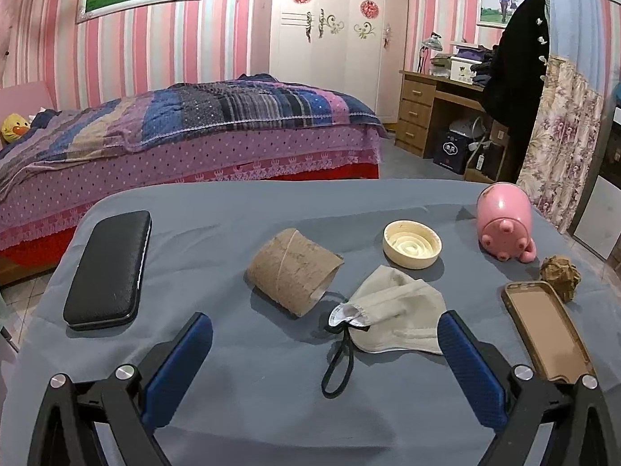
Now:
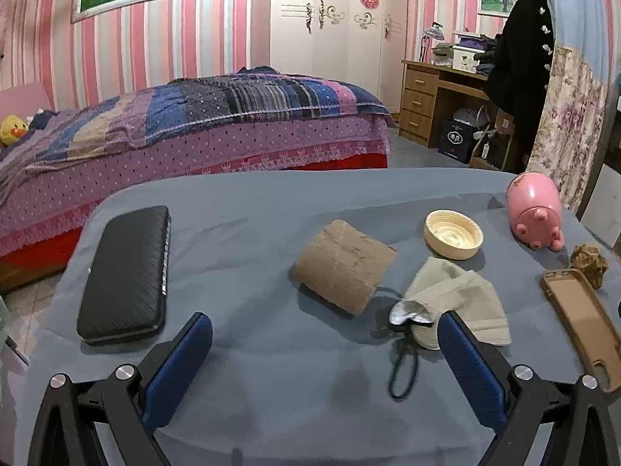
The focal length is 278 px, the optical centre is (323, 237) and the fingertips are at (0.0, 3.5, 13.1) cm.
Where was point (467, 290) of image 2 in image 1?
[411, 298]
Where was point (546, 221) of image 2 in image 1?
[512, 232]
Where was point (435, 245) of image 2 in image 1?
[391, 254]
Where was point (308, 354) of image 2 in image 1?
[252, 347]
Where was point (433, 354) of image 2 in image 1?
[369, 357]
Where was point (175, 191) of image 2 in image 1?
[158, 198]
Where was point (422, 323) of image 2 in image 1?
[357, 326]
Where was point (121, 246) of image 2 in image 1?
[108, 246]
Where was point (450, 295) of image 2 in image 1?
[390, 302]
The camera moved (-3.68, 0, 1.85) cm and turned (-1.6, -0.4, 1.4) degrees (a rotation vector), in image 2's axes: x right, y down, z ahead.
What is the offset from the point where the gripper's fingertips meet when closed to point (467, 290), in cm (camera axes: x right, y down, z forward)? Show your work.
In image 1: (411, 298)
Lens distortion: too large to triangulate
Depth ~ 18.4 cm
Right of the camera ~ 10.8 cm
Down from the camera ~ 3.9 cm
From the fingertips = (right, down, depth) - fingertips = (10.8, 3.9, 18.4) - (0.0, 3.5, 13.1) = (10.8, 0.4, 5.3) cm
Between the fingers? no
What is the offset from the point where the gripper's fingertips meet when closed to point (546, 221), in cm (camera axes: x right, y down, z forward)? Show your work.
In image 1: (512, 232)
Lens distortion: too large to triangulate
Depth ~ 22.9 cm
Right of the camera ~ 24.4 cm
Down from the camera ~ -1.8 cm
From the fingertips = (right, down, depth) - fingertips = (24.4, -1.8, 22.9) - (0.0, 3.5, 13.1) = (24.4, -5.3, 9.8) cm
Between the fingers? no
